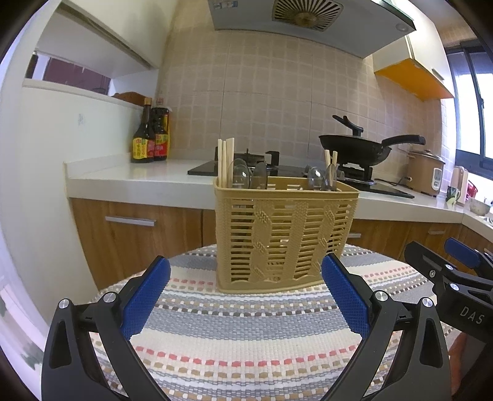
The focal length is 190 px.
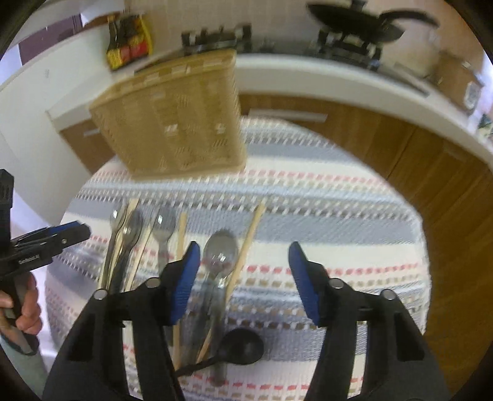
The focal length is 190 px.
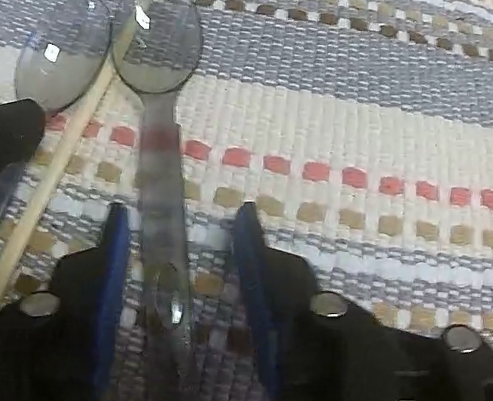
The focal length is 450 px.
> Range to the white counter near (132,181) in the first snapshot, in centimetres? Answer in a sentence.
It's 33.9 cm away.
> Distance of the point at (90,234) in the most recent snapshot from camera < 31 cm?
Yes
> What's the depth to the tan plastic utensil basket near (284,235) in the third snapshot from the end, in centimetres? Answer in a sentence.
It's roughly 21.5 cm from the lens.
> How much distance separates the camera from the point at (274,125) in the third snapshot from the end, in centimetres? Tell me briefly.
Close to 86.9 cm.
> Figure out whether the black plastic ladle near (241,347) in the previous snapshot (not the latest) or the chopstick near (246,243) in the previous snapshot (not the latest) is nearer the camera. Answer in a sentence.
It looks like the black plastic ladle is nearer.
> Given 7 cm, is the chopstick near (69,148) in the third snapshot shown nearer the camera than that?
No
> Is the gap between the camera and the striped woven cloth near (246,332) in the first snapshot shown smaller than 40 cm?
Yes
